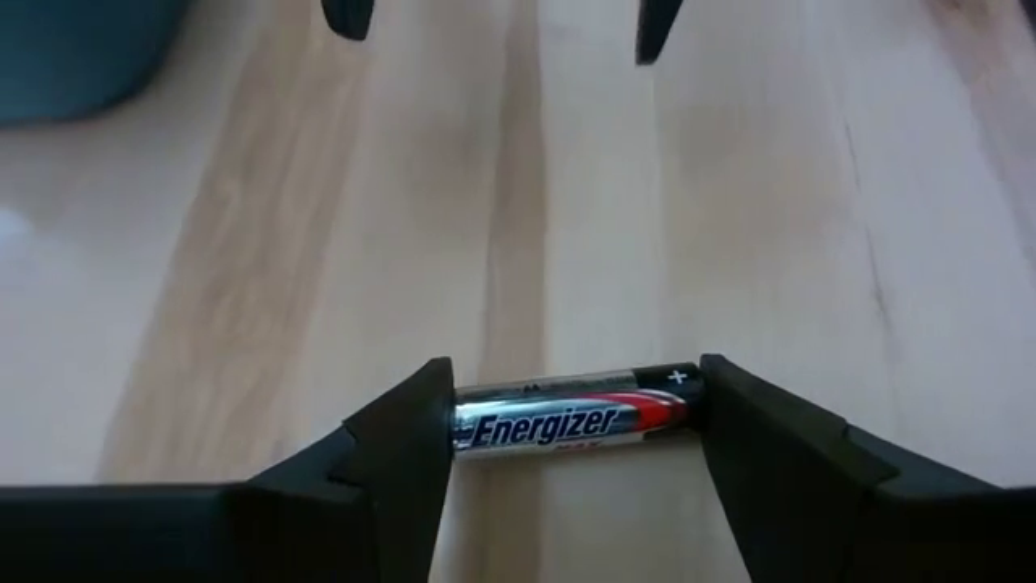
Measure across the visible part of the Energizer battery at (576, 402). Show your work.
Actual size ≈ 1.3 cm
Edge pixels: (574, 377), (582, 447)
Apparent size = √((582 − 574)² + (447 − 377)²) = 70 px
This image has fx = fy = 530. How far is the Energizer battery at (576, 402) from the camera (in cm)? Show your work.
Depth = focal length × actual size ÷ apparent size = 530 × 1.3 ÷ 70 = 9.8 cm
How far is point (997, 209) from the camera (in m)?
0.111
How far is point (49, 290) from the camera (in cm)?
14.0
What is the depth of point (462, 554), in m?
0.101
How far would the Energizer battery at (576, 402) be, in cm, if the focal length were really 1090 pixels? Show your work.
Depth = focal length × actual size ÷ apparent size = 1090 × 1.3 ÷ 70 = 20.2 cm
